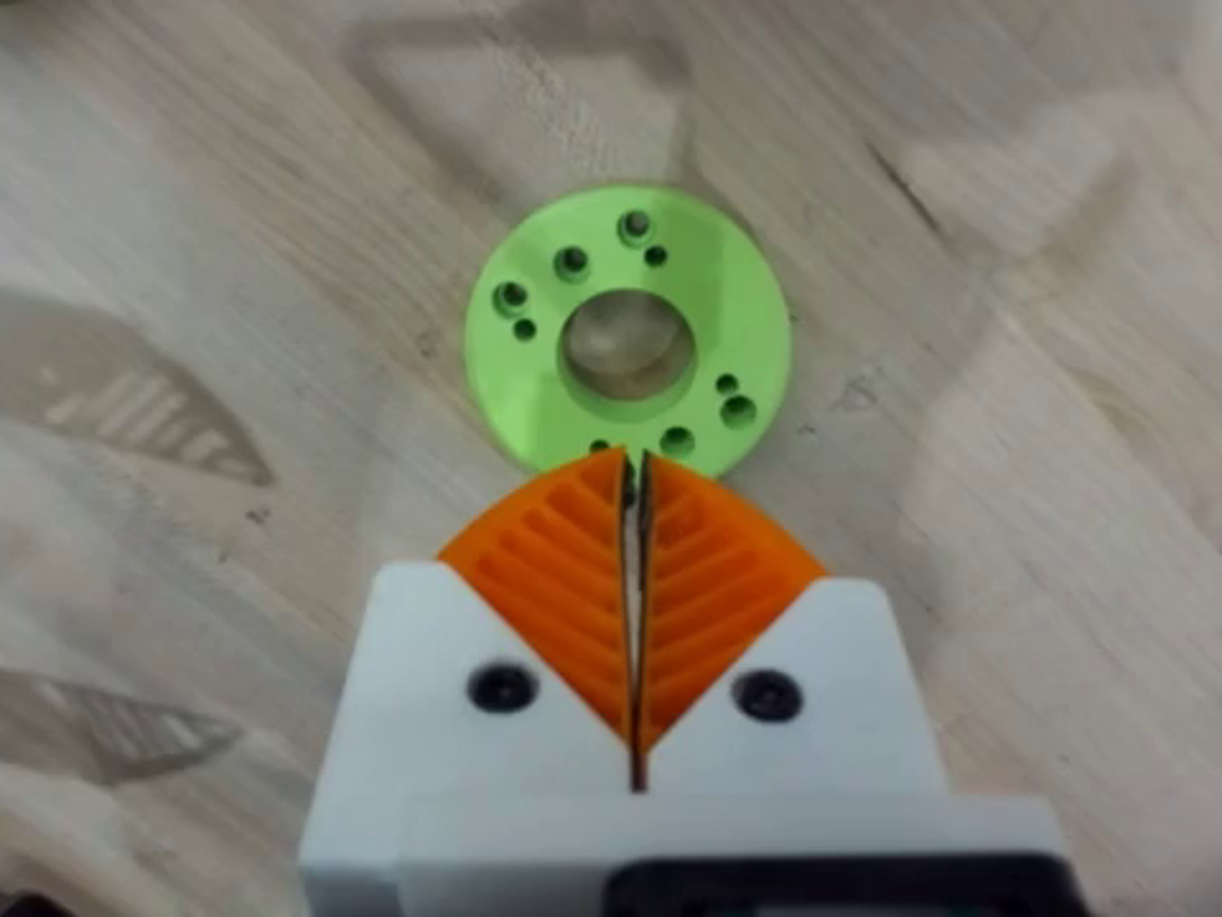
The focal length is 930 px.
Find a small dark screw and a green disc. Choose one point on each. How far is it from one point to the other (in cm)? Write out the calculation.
Small dark screw: at (767, 696), depth ~ 11.8 cm
Green disc: at (632, 245), depth ~ 24.5 cm
Difference in the image plane ~ 8.6 cm
Depth difference = 24.5 - 11.8 = 12.7 cm
Straight-line distance = sqrt(difference in the image plane**2 + depth difference**2) = sqrt(8.6**2 + 12.7**2) = 15.3 cm
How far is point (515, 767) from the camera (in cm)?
10.8
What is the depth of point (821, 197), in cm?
25.6
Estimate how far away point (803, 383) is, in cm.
27.6
